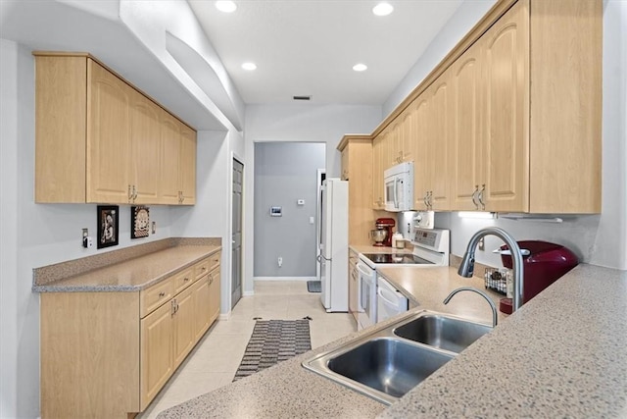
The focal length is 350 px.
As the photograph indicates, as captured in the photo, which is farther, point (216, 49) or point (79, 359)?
point (216, 49)

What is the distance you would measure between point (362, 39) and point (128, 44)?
7.38 feet

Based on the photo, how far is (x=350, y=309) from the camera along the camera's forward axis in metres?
4.45

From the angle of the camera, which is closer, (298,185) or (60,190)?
(60,190)

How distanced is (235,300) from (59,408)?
292 centimetres

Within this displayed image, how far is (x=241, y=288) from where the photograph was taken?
5434mm

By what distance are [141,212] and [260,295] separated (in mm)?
2595

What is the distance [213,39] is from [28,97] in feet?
6.10

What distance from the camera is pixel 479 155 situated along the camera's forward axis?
193 centimetres

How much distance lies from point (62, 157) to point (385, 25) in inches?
109

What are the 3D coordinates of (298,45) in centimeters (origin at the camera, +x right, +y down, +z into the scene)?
(-15, -166, 359)

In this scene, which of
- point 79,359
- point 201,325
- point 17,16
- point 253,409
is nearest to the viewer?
point 253,409

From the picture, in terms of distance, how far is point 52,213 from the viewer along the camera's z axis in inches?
88.4

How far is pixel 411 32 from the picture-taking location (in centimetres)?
334

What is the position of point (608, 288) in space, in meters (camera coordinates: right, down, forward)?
(0.93, 0.25, 1.11)

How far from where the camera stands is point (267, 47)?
144 inches

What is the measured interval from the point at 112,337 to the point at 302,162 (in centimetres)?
491

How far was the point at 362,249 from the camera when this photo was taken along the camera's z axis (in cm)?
420

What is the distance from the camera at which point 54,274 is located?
2240 millimetres

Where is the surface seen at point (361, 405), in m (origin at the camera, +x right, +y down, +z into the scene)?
(0.11, 0.46, 0.83)

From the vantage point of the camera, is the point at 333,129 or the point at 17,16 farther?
the point at 333,129

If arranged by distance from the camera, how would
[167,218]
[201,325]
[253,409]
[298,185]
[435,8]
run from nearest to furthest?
[253,409] < [435,8] < [201,325] < [167,218] < [298,185]

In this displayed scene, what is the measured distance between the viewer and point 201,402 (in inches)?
33.8
